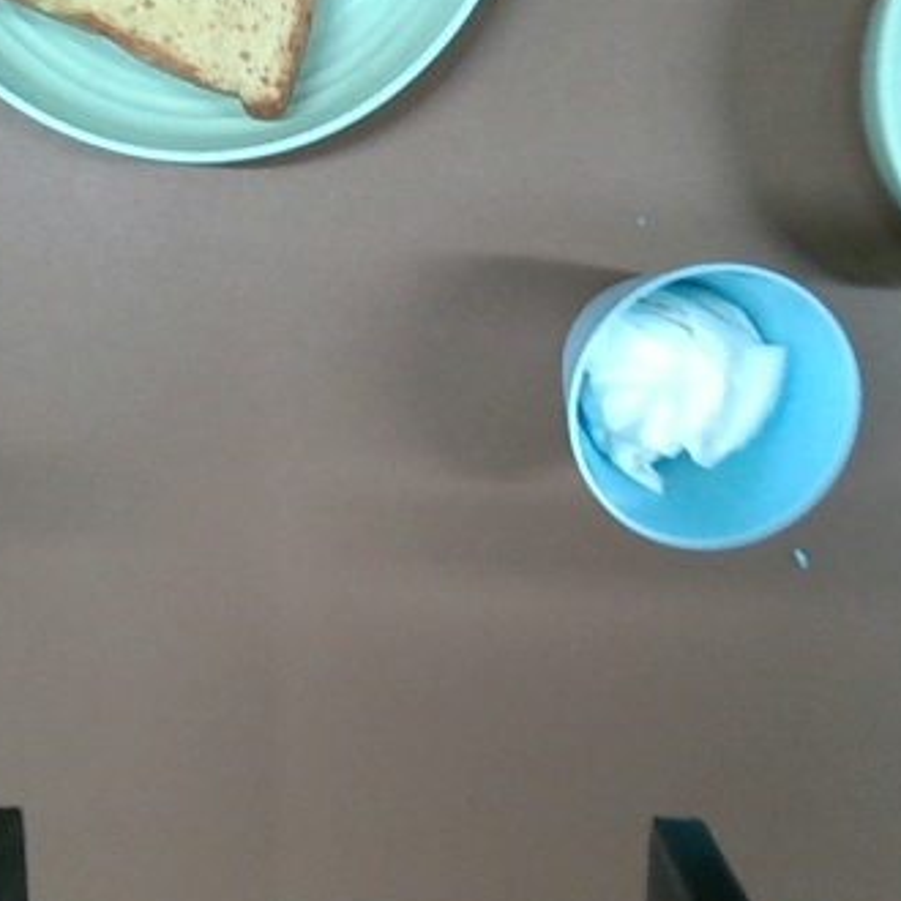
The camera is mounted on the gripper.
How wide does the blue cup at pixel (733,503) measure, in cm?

8.4cm

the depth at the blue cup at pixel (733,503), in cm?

30.7cm

